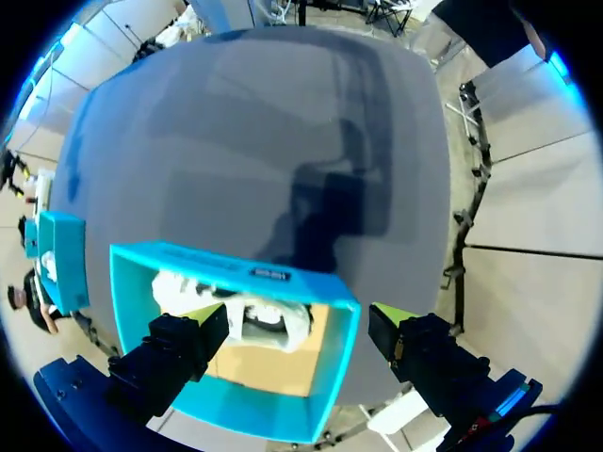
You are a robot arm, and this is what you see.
- So how far away from us is the point at [282, 345] in this picture? Tell me briefly.
- 235mm.
- What's the distance to the point at [339, 239] from the camera position? Tell me briefly.
- Somewhere near 340mm.
- From the camera, how far is the point at [236, 287]? Answer in a sentence.
- The camera is 203mm from the point at [236, 287].
- Find the distance between the point at [270, 66] and the camera. Tell me briefly.
- Approximately 344mm.
- Work out how far the point at [178, 126] is from the camera's viewpoint. Answer in a sentence.
- That's 347mm.
- What's the straight distance from the point at [282, 345] over to the point at [236, 287]? Answer in a sentence.
- I get 106mm.
- More than 800mm between the camera and the point at [395, 267]? Reply YES or NO.
- NO
